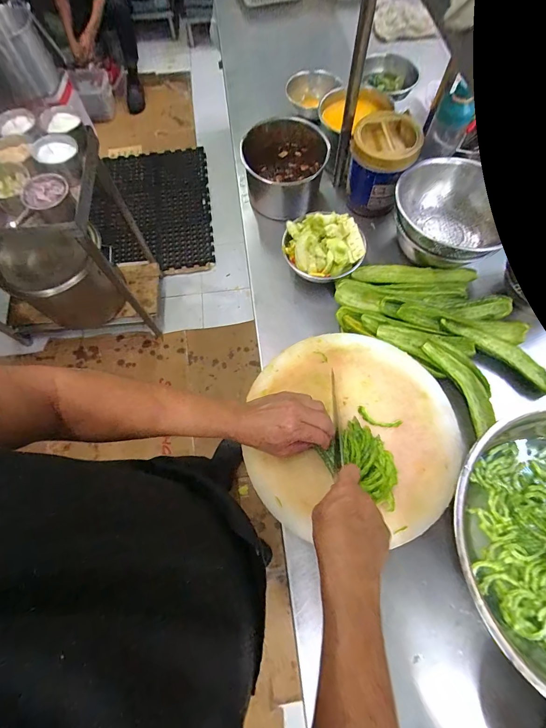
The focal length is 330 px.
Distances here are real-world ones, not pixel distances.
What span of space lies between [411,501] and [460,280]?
0.467m

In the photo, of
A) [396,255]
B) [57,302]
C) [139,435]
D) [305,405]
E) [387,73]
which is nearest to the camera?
[139,435]

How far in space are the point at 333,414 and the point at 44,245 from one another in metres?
1.311

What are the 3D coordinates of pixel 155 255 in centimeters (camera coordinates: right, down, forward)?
(-70.5, -64.9, 198.2)

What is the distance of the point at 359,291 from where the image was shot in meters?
0.683

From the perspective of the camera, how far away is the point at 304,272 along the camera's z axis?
26.50 inches

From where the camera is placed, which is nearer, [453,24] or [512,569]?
[453,24]

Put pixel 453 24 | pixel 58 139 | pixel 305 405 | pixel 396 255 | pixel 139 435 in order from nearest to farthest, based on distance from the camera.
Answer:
pixel 453 24, pixel 139 435, pixel 305 405, pixel 396 255, pixel 58 139

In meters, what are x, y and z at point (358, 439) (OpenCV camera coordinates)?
(0.138, 0.122, 0.533)

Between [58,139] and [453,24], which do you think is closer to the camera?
[453,24]

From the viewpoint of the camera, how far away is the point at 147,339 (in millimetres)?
1705

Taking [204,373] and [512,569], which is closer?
[512,569]

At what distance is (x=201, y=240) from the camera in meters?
1.997

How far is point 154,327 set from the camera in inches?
66.71

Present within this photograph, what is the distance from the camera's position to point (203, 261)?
196.3 cm

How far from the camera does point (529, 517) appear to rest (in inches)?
21.15

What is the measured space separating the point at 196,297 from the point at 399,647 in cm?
164.1

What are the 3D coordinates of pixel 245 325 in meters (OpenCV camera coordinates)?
(-0.140, -0.195, 1.676)

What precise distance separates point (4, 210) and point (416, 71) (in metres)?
1.247

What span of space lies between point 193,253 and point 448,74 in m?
1.563

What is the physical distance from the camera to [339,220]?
0.687 meters

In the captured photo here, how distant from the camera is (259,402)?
0.512 metres

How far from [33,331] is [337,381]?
1686 mm
